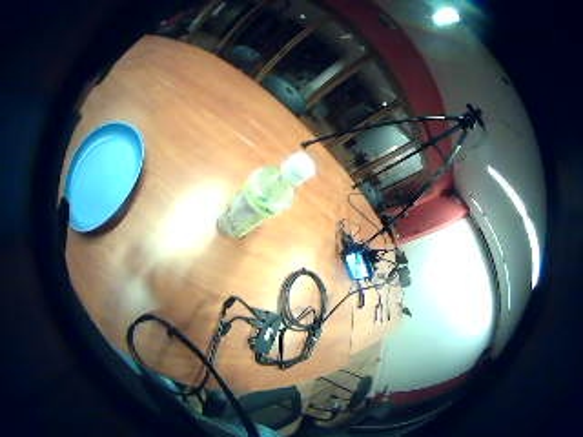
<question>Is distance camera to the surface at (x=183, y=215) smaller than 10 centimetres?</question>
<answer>no</answer>
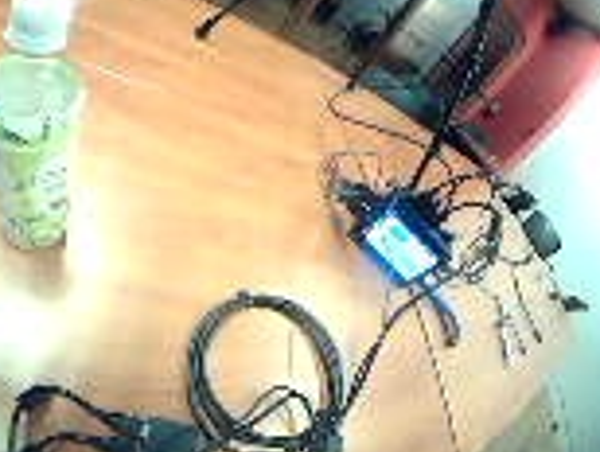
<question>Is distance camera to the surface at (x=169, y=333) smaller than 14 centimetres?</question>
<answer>no</answer>
